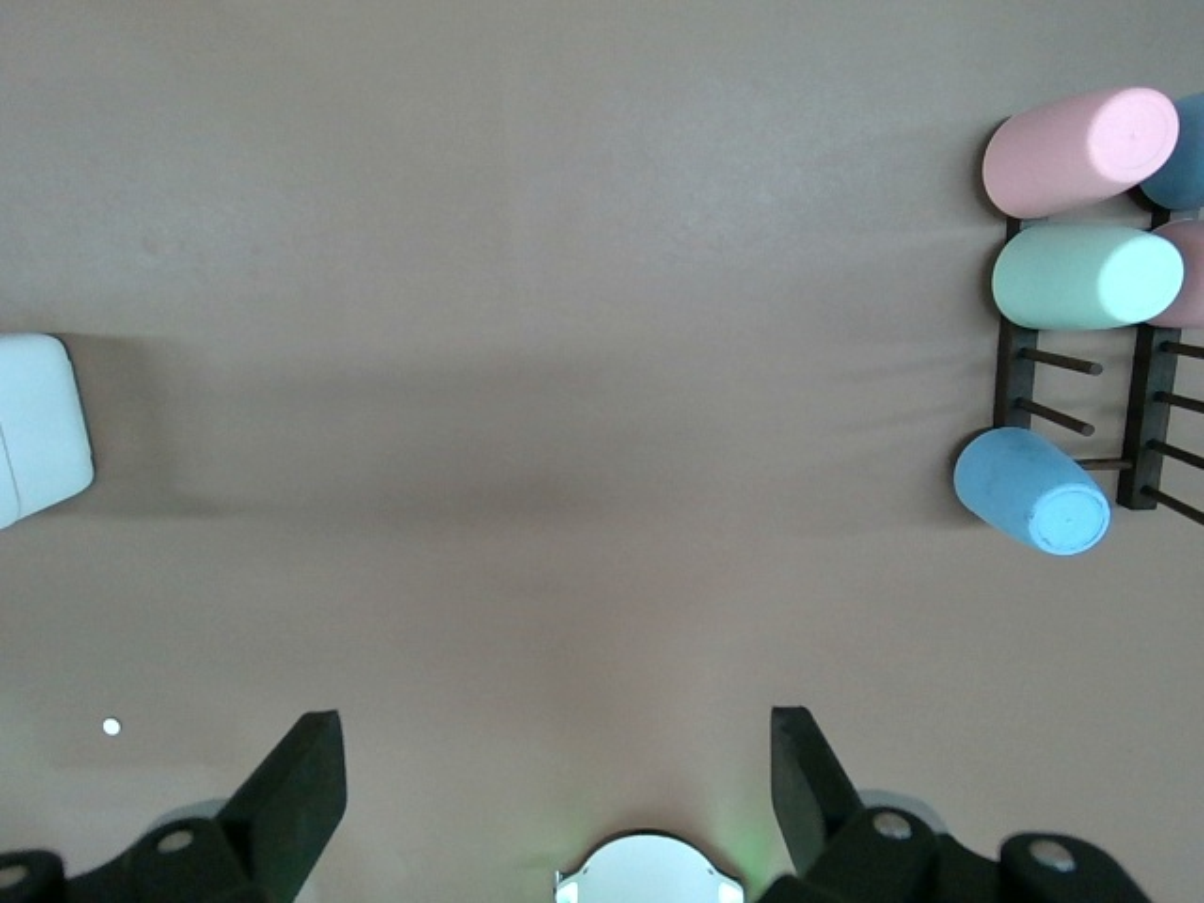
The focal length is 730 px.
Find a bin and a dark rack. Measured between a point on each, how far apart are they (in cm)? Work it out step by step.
Bin: at (36, 429), depth ≈ 57.6 cm
Dark rack: at (1140, 424), depth ≈ 57.8 cm
Difference in the image plane ≈ 88.4 cm
Depth difference = 57.8 − 57.6 = 0.2 cm
Distance = √(difference in the image plane² + depth difference²) = √(88.4² + 0.2²) = 88.4 cm
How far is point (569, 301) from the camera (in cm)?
59.1
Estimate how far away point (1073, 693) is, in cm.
65.8
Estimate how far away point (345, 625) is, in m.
0.68
